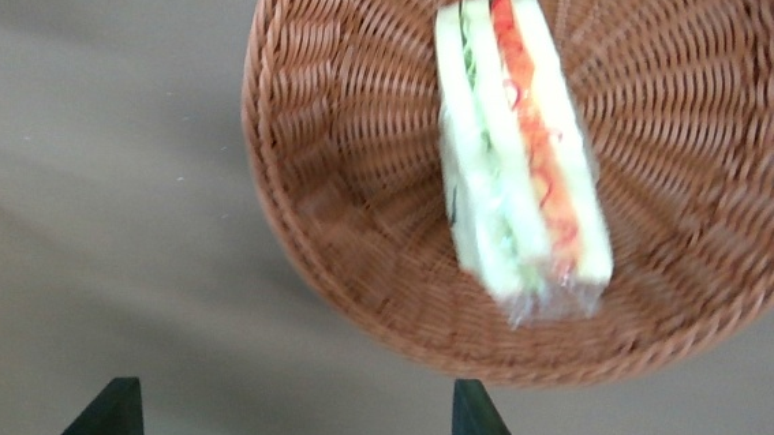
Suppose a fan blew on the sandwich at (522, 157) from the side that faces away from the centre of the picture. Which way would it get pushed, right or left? Left.
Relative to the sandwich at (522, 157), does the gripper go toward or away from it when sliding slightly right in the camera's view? Toward.
